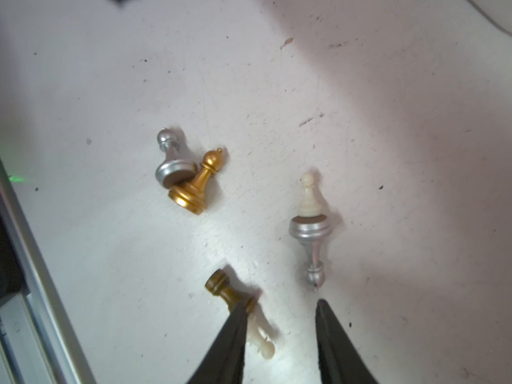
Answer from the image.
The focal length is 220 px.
To get my fingers lined up with the bronze rook located at (226, 288), which way and how far do I move sideways, in cm? Answer in JSON. Count right as positive.
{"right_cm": -3.6}
Distance, please: fingertips to the white pawn located at (309, 198). Measure in cm. Answer in JSON.
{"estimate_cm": 6.0}
In which lateral direction, left or right, does the silver bishop located at (311, 242) sit relative to the gripper? Answer in JSON.
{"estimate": "right"}
How far from the camera would you say the bronze rook located at (226, 288) is, in cm? Answer in JSON.
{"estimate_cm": 13.6}
